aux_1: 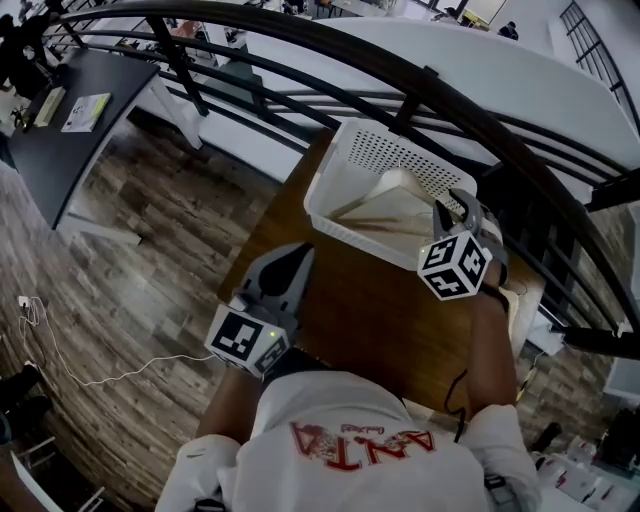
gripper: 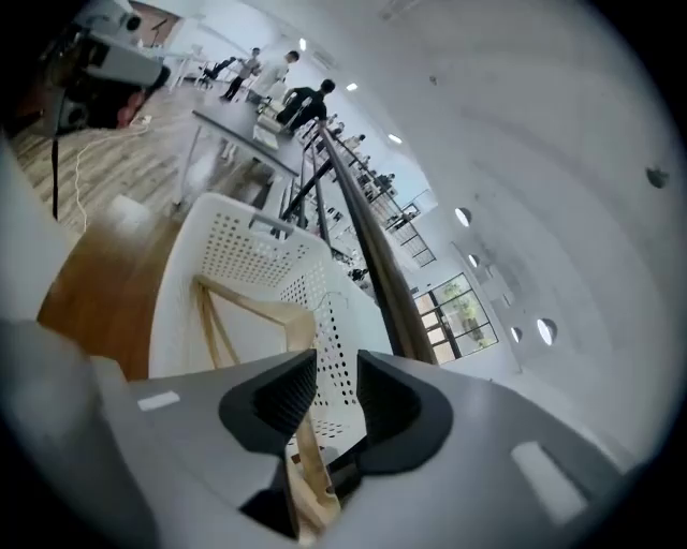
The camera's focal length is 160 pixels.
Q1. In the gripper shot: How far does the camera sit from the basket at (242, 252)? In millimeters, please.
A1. 303 millimeters

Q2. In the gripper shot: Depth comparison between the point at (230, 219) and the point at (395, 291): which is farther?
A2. the point at (395, 291)

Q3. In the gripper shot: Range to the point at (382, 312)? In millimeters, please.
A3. 372 millimeters

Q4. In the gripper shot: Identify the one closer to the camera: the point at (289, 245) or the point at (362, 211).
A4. the point at (289, 245)

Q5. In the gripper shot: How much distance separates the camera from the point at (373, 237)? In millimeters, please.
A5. 472 millimeters

